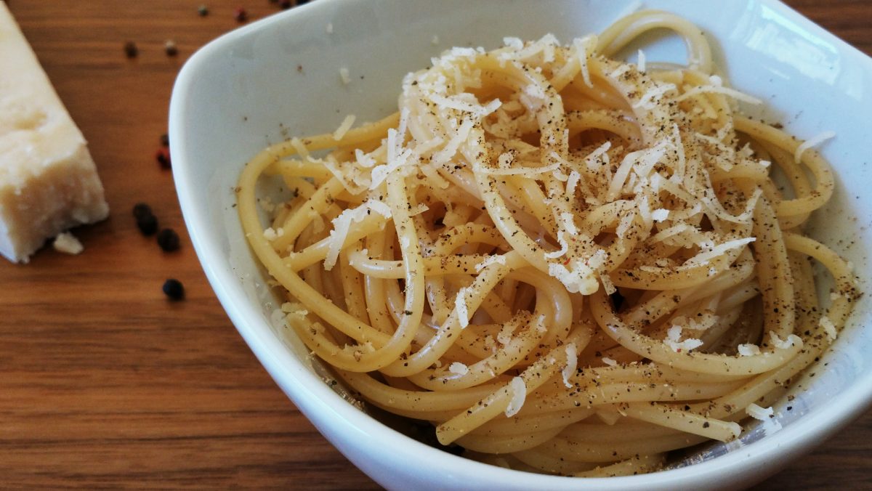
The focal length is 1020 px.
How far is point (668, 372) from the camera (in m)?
0.19
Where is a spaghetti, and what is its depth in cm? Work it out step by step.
Pixel: (555, 251)
Edge pixels: (245, 234), (852, 277)
Size in pixels = √((852 - 245)² + (277 - 234)²) = 609 px
Actual size ≈ 11.5 cm
Depth = focal length × actual size / size in pixels = 1020 × 11.5 / 609 = 19.3 cm
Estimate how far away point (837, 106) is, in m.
0.21
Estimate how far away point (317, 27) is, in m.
0.22
